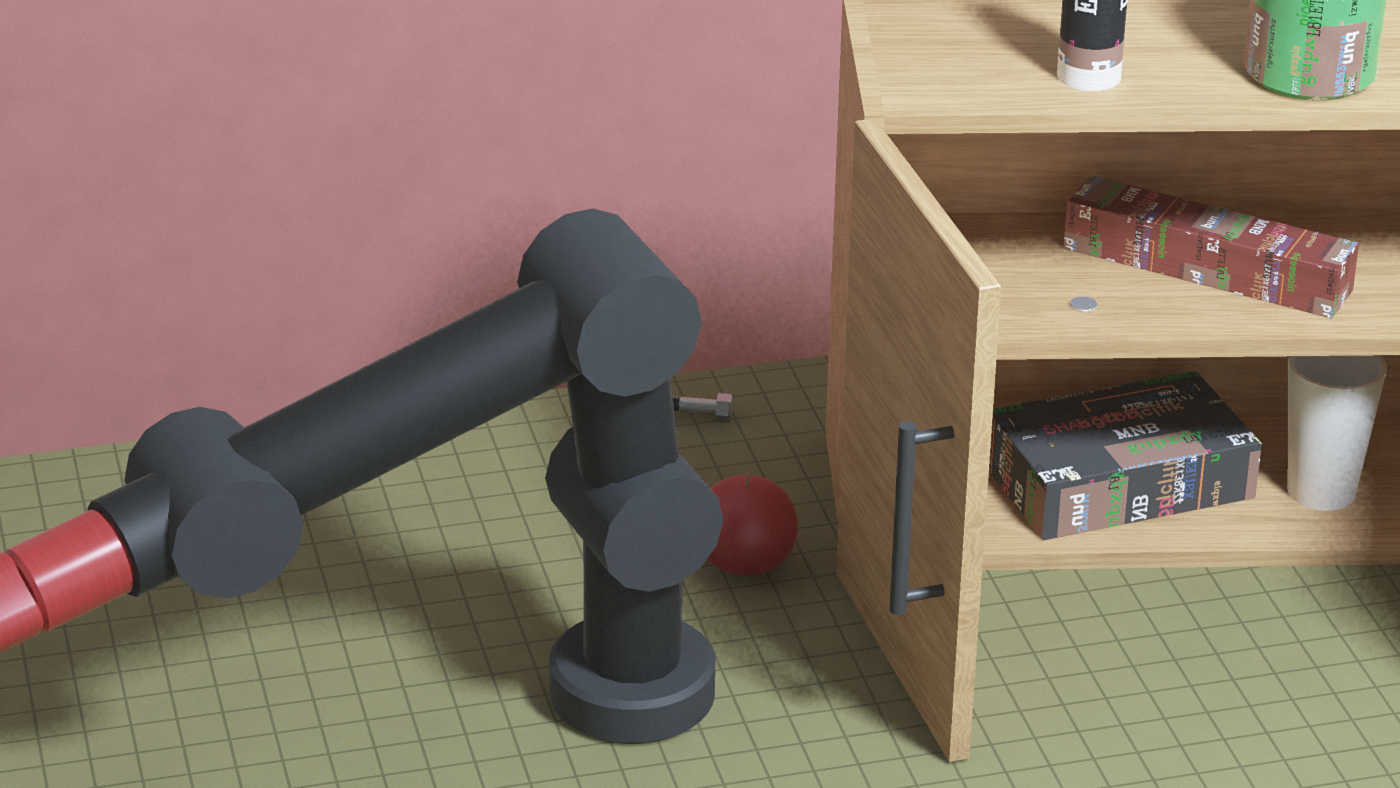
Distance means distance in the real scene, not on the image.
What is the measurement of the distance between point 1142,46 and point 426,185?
31.27 inches

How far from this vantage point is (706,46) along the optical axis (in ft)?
10.141

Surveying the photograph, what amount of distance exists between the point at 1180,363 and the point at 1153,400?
0.064 metres

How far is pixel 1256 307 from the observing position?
8.373 ft

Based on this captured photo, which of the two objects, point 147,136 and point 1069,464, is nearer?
point 1069,464

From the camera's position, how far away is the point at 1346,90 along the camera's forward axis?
2431mm

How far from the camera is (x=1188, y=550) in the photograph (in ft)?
8.556

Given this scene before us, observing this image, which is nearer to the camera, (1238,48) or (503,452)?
(1238,48)

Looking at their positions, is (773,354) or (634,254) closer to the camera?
(634,254)

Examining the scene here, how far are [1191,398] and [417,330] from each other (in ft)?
2.516

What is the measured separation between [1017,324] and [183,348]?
0.877 m

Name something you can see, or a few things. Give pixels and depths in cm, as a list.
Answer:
- box (1122, 455): 262.2 cm
- coin (1083, 304): 254.8 cm

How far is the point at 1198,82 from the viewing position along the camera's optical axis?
2458 millimetres

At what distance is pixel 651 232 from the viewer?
10.408 feet

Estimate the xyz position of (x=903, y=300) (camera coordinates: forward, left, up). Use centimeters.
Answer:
(236.5, -13.0, 6.0)

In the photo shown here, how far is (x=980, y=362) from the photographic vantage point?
7.394 feet

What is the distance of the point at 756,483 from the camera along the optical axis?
2576mm

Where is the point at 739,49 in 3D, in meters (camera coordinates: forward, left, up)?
(3.101, -0.033, 0.288)
